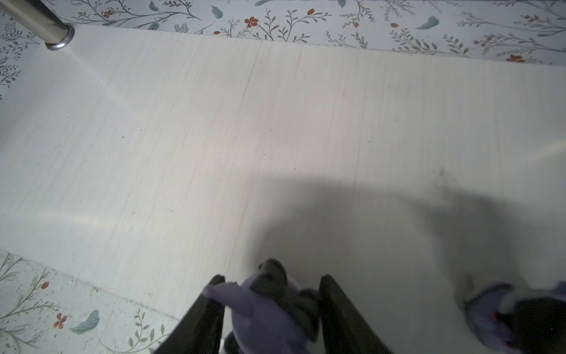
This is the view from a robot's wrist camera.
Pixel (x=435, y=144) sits 12.4 cm from the camera.
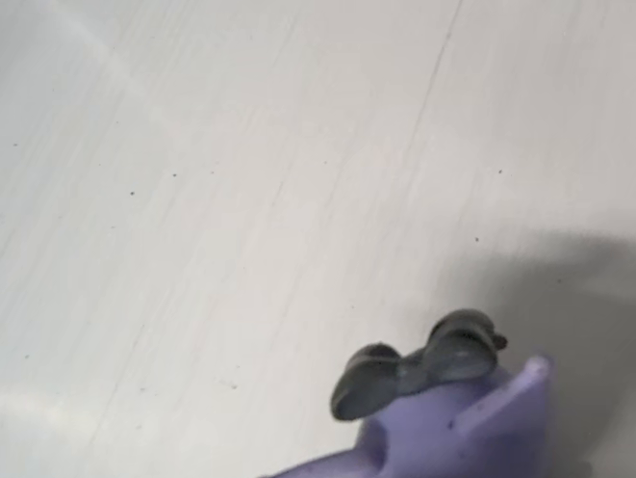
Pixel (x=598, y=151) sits 14.7 cm from the camera.
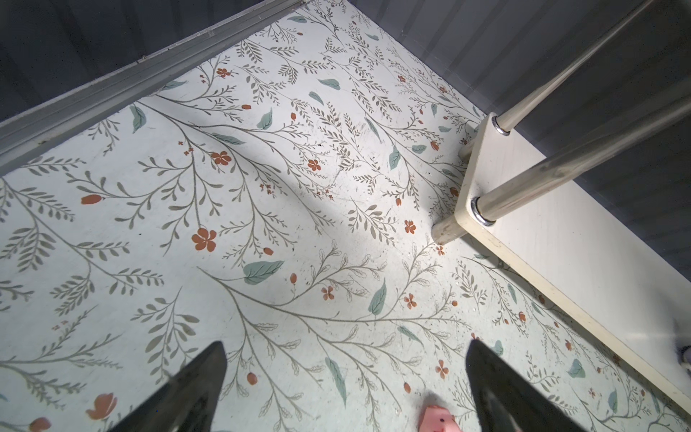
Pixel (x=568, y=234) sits 28.5 cm from the camera.
